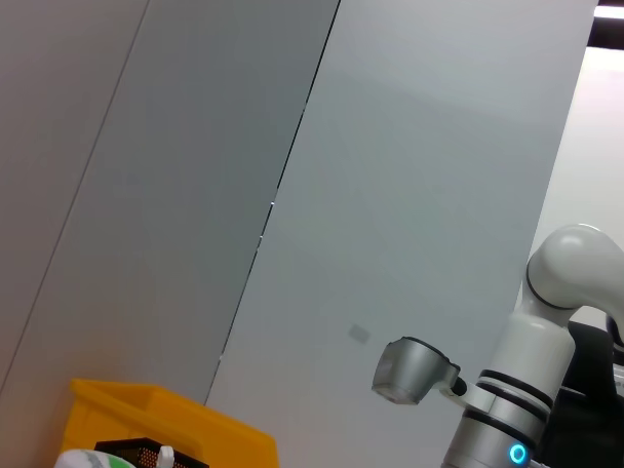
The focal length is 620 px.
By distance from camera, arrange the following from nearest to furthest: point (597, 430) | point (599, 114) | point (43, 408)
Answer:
point (43, 408)
point (597, 430)
point (599, 114)

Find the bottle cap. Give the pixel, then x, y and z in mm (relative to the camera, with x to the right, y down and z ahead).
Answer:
(89, 466), at (-81, 84, 227)

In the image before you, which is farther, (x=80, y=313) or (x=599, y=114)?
(x=599, y=114)

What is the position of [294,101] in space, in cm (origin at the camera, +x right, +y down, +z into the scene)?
(-2.8, -20.9, 98.0)

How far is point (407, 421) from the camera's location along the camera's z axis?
35.14 inches

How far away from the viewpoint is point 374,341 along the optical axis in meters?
0.925

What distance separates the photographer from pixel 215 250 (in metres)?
0.876

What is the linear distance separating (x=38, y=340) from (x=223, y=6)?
43.9cm

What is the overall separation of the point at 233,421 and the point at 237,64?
449 millimetres

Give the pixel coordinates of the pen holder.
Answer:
(147, 459)

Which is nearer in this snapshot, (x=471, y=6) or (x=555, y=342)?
(x=555, y=342)

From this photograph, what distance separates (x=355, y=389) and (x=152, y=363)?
0.298m

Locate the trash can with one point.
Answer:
[178,424]

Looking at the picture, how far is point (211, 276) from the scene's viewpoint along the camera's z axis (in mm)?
887

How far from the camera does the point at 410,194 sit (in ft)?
3.121

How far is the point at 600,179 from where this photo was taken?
2496mm

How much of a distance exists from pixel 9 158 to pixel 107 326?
0.789 ft

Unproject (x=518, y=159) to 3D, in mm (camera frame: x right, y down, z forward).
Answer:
(301, -109, 922)

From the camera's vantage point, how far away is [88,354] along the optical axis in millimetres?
696

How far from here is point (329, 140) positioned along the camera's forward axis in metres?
0.997
